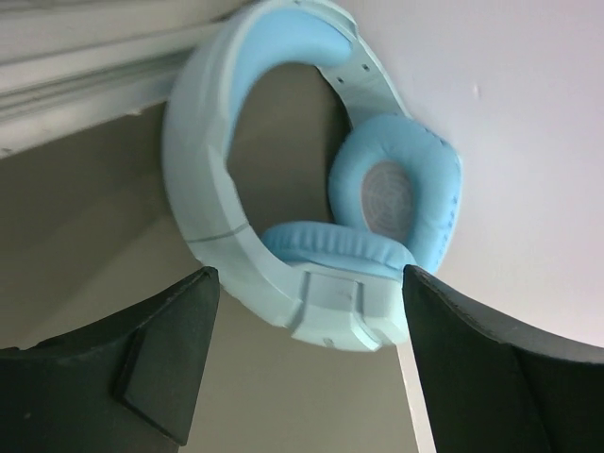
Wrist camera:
Input: How far is the spot at pixel 83,258 from me, looking through this camera (mm)? Roughly is fine.
Output: 148 millimetres
Input: Could you estimate how far the spot at pixel 82,116 is from the camera (mm)? Roughly is fine.
Output: 148 millimetres
Input: Need the closer of the spot at pixel 383,438 and the spot at pixel 48,30 to the camera.
Output: the spot at pixel 48,30
Input: Depth to the spot at pixel 101,367, please. In mm, please. Roughly is fine.
Output: 67 millimetres
Input: Straight-line distance, the spot at pixel 83,258 to the spot at pixel 293,49 (mm)? Roughly is fine.
Output: 150 millimetres
Input: How far from the camera would you say the spot at pixel 293,49 is (mm)? Roughly is fine.
Output: 204 millimetres
